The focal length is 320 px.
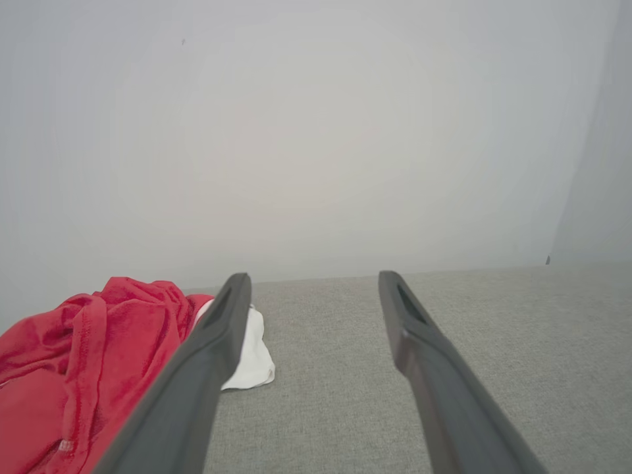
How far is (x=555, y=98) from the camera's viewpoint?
1.988 ft

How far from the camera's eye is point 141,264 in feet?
2.030

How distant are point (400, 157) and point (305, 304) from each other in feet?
1.174

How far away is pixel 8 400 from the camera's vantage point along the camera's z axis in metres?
0.239

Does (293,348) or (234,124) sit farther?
(234,124)

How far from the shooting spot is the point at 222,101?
514 millimetres

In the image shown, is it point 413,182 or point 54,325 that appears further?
point 413,182

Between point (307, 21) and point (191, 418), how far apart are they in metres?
0.560

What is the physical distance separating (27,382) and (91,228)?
39.1 centimetres

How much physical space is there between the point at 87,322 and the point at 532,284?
48.9 cm

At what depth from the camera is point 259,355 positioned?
0.319 metres

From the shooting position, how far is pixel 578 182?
26.43 inches

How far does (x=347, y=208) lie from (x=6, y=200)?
0.594 metres

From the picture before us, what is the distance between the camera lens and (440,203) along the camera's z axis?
0.664 metres

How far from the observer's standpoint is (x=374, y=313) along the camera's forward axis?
0.375 meters

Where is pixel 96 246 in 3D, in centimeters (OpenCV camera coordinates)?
(-40.4, 1.8, 59.2)

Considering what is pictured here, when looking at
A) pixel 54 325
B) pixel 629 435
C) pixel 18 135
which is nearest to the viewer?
pixel 629 435

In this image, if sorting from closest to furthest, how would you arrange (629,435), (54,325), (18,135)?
(629,435) → (54,325) → (18,135)

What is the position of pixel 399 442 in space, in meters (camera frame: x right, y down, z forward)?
(0.062, 0.152, 0.238)

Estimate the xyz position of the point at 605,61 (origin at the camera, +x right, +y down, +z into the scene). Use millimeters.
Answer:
(554, -335, 576)

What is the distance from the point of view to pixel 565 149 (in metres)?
0.656

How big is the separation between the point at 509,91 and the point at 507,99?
0.014 meters
